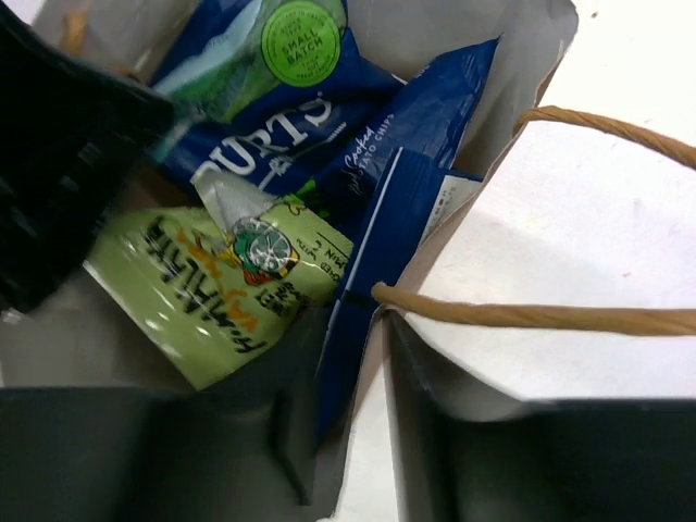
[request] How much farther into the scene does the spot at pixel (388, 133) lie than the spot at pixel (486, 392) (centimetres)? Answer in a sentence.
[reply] The distance from the camera to the spot at pixel (388, 133) exceeds that to the spot at pixel (486, 392) by 8.5 cm.
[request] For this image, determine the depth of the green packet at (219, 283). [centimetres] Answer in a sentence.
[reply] The distance between the lens and the green packet at (219, 283) is 16.1 cm.
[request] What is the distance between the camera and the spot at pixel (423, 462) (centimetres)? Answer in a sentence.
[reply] In camera coordinates, the spot at pixel (423, 462) has a depth of 6.4 cm.
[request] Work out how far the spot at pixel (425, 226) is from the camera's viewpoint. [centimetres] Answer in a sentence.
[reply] Along the camera's viewing axis, the spot at pixel (425, 226) is 14.9 cm out.
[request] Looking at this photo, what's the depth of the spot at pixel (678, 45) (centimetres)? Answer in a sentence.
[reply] The spot at pixel (678, 45) appears at a camera distance of 41.5 cm.
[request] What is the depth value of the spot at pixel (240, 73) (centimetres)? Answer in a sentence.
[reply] The distance between the lens and the spot at pixel (240, 73) is 15.5 cm.
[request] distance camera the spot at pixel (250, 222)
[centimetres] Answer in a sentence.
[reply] The depth of the spot at pixel (250, 222) is 16.0 cm.
